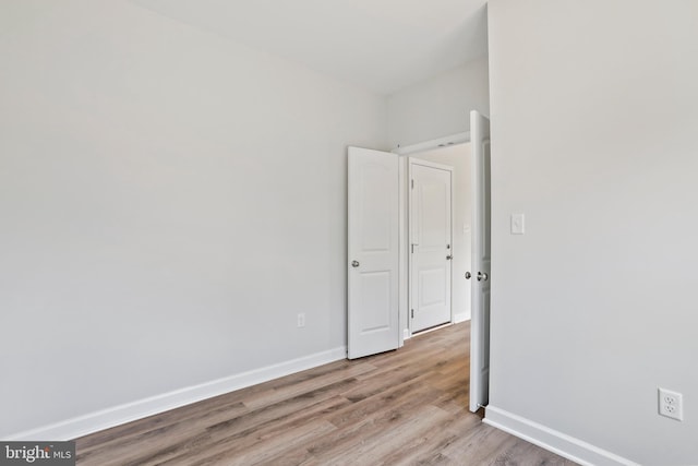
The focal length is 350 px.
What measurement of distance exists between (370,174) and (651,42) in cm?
221

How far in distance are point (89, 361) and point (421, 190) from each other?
349 cm

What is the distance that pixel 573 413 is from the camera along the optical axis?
1883 mm

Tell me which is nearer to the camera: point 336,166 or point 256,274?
point 256,274

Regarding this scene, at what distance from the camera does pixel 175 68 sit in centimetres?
245

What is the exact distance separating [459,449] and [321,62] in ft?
9.92

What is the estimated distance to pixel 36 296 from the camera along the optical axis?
6.49 ft

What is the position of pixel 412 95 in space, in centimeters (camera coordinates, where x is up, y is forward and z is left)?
(138, 354, -64)

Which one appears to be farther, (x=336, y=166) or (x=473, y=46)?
(x=336, y=166)

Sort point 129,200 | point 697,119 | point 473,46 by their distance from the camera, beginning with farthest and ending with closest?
point 473,46 > point 129,200 > point 697,119

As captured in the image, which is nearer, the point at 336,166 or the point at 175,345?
the point at 175,345

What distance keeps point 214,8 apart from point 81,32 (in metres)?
0.79

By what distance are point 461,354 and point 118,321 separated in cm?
294

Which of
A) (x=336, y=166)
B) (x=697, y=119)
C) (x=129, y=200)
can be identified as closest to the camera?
(x=697, y=119)

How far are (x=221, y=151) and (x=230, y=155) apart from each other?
0.07m

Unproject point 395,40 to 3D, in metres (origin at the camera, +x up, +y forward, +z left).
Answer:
(1.48, 2.72, -0.36)

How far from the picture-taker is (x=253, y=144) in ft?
9.27

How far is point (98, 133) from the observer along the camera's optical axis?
2156 mm

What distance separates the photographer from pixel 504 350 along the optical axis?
7.16 feet

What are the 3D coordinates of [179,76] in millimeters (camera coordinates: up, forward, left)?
(1091, 2467, 1187)

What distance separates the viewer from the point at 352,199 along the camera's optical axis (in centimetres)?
336

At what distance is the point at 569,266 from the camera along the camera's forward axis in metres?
1.90

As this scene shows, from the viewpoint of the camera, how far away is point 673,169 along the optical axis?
1582 mm
